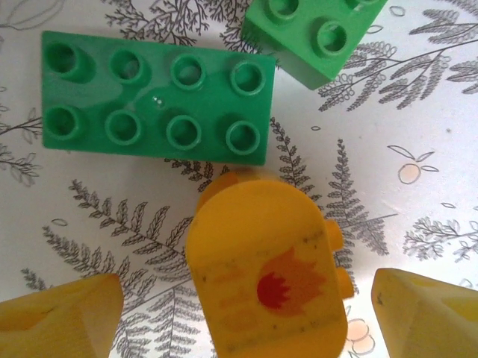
Is the long green eight-stud brick located at <153, 97>'s pixel column index in the image higher than the square green four-stud brick located at <314, 37>'s? Format: JSON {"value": "no"}
If this photo were printed across a two-page spread, which page would the long green eight-stud brick located at <153, 97> be on, right or left? Format: JSON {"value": "left"}
